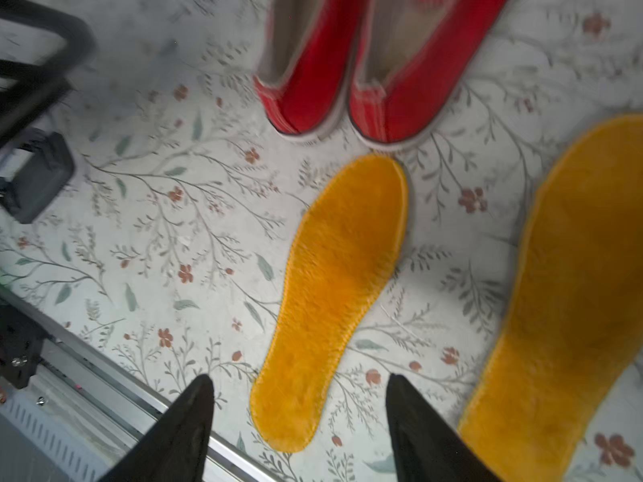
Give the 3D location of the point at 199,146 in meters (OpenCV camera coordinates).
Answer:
(-0.120, -0.086, 0.255)

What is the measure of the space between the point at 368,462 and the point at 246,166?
0.815ft

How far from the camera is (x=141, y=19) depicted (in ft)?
0.906

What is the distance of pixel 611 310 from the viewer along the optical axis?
6.68 inches

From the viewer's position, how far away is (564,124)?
190 mm

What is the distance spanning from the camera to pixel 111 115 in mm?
282

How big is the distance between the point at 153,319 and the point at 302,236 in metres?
0.178

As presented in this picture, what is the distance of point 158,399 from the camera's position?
0.259 meters

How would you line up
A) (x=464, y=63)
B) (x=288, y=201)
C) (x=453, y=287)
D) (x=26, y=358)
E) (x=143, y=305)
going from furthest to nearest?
(x=26, y=358) → (x=143, y=305) → (x=288, y=201) → (x=453, y=287) → (x=464, y=63)

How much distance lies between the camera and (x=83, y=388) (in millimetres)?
282

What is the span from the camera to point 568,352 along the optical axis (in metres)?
0.172

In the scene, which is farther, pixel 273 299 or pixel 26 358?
pixel 26 358

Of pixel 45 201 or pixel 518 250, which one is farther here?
pixel 45 201

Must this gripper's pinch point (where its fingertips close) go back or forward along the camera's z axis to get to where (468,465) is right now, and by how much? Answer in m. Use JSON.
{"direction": "back", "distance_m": 0.034}

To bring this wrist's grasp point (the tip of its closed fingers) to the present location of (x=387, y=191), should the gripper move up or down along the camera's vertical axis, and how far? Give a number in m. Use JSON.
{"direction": "up", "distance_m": 0.084}

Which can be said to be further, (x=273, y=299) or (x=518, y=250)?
(x=273, y=299)

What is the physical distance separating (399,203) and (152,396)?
28.8 cm

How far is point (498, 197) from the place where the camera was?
0.649ft

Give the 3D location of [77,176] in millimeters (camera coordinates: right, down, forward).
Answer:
(-283, -69, 292)

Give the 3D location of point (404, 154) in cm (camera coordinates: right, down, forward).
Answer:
(6.3, -6.3, 21.4)

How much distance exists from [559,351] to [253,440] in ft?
0.774

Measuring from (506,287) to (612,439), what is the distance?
0.100m

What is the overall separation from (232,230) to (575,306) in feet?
0.818

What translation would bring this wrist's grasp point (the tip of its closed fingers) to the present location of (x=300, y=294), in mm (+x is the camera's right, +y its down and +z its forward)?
(-12, -9, 122)

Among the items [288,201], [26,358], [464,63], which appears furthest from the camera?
[26,358]

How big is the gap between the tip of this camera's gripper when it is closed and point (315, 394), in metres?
0.134

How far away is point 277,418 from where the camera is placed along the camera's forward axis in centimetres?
22.0
